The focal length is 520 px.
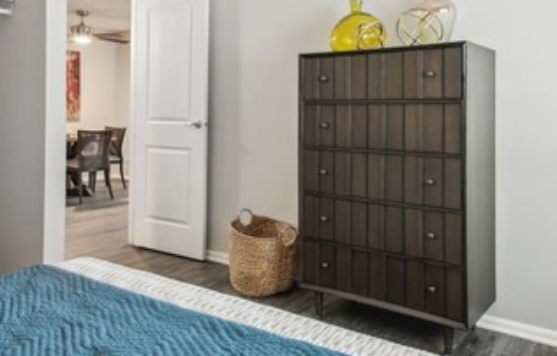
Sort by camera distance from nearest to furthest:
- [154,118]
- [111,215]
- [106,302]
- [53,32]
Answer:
[106,302] < [53,32] < [154,118] < [111,215]

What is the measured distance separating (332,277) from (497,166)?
104 cm

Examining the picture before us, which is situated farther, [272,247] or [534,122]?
[272,247]

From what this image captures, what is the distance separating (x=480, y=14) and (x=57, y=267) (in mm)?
2277

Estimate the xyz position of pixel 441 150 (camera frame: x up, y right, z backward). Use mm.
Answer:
(128, 742, -2303)

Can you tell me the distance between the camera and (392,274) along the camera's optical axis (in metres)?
2.56

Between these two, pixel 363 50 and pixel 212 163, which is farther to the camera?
pixel 212 163

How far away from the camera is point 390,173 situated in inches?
98.4

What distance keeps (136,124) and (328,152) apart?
6.76 feet

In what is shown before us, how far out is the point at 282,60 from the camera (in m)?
3.43

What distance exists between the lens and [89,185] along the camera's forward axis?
6.89 meters

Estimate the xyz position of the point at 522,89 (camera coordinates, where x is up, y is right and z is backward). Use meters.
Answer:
(0.45, 1.24, -2.51)

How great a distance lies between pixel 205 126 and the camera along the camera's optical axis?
379 cm

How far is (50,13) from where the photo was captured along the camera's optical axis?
292cm

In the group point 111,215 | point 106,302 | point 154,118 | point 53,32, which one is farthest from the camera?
point 111,215

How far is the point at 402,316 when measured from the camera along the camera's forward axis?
9.56 feet

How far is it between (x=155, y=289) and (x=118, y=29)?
7.29 meters

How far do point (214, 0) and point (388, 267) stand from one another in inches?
93.2

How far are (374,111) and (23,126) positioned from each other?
2.05m

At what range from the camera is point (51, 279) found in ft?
5.61

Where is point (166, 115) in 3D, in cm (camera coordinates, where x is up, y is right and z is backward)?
(49, -85, -399)

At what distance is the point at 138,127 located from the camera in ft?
13.8
